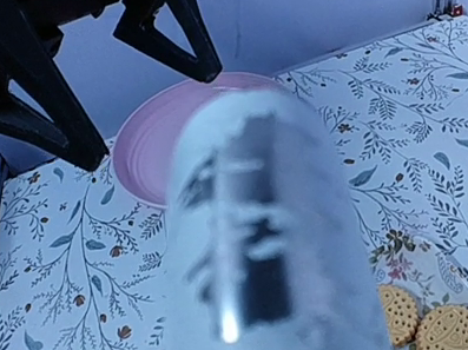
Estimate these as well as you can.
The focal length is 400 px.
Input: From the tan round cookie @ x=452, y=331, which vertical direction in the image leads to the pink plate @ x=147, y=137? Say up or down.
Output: up
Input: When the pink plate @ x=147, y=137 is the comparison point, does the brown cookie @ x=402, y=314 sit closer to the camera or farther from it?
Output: closer
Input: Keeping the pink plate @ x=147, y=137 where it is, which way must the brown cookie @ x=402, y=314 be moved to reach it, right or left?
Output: left
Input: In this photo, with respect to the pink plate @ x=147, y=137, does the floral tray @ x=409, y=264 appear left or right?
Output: right
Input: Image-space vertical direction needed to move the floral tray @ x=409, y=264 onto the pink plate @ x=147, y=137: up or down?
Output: up
